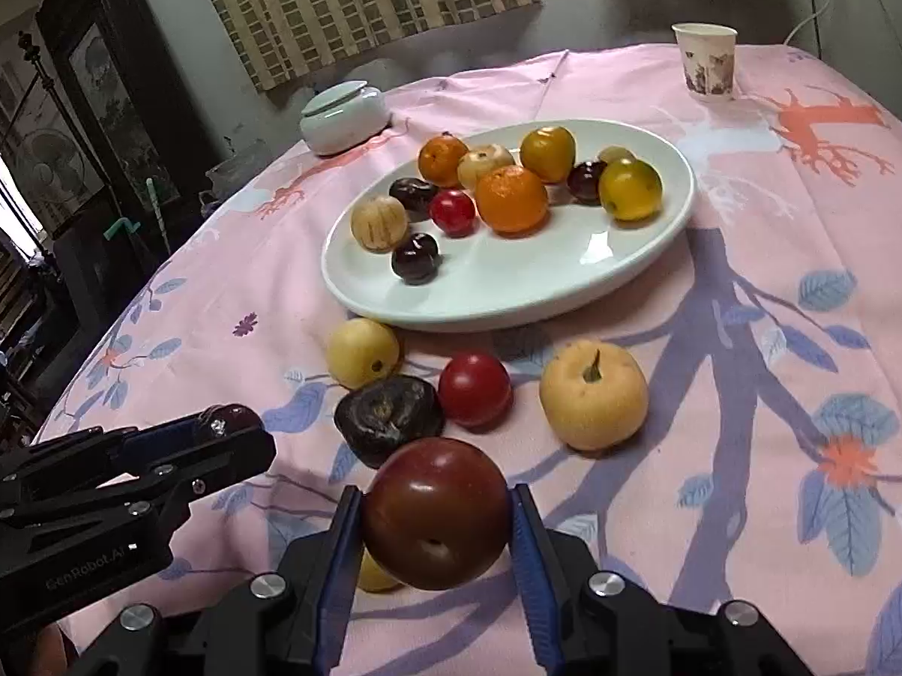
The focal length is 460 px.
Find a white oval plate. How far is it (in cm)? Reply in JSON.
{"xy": [492, 282], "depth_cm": 26.7}
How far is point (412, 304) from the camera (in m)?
0.279
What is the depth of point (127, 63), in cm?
107.7
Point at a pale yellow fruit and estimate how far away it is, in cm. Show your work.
Position in the image: (364, 350)
Edges: (327, 364), (396, 337)
Apparent size = √((396 - 327)² + (364 - 337)²) = 74 px
Actual size ≈ 4.0 cm
Depth = focal length · actual size / apparent size = 460 · 4.0 / 74 = 24.9 cm
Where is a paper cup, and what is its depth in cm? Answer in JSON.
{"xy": [709, 46], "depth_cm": 31.2}
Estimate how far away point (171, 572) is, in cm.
20.1
